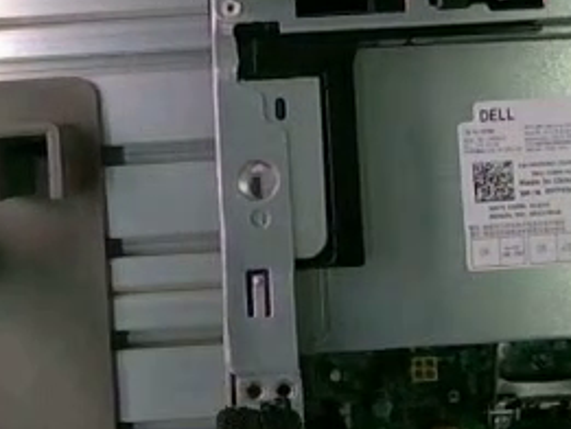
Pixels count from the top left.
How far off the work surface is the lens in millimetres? 375 millimetres
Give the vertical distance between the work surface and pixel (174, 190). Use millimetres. 0 millimetres
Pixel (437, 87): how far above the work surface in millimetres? 157 millimetres
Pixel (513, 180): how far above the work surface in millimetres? 156 millimetres
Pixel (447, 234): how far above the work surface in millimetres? 156 millimetres
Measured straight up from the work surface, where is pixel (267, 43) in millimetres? 167 millimetres
